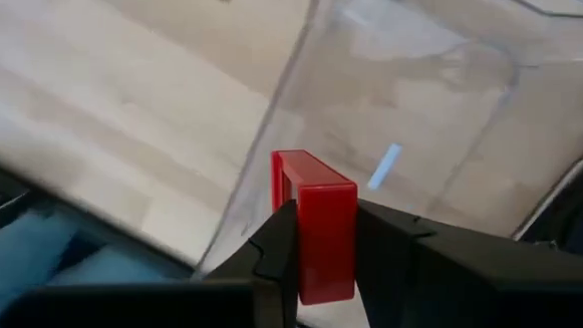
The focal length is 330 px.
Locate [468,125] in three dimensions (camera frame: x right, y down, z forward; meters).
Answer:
(0.139, -0.030, 0.254)

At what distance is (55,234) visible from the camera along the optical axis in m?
0.330

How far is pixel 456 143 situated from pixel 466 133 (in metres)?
0.011

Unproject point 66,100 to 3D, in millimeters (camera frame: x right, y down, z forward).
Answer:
(-199, -56, 288)

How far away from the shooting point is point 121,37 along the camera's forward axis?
0.862 feet

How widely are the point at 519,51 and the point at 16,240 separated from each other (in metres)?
0.468

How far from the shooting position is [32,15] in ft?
0.871

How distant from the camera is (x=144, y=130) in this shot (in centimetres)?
28.9

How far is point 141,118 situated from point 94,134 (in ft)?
0.167

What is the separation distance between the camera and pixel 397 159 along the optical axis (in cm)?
27.0

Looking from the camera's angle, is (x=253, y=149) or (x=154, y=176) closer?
(x=253, y=149)

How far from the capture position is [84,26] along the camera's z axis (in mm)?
263

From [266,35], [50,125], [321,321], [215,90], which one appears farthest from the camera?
[321,321]

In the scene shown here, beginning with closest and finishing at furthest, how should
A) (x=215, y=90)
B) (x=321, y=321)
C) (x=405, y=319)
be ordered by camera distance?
(x=405, y=319) < (x=215, y=90) < (x=321, y=321)

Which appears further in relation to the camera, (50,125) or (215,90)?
(50,125)

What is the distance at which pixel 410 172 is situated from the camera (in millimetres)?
273

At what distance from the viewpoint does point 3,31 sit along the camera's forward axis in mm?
273

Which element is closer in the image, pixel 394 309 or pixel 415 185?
pixel 394 309

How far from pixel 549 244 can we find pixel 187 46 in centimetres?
33.2

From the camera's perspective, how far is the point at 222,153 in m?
0.288

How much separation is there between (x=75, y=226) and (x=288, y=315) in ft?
1.119

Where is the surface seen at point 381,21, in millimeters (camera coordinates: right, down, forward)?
(66, -104, 235)

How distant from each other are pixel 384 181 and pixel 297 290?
0.208m
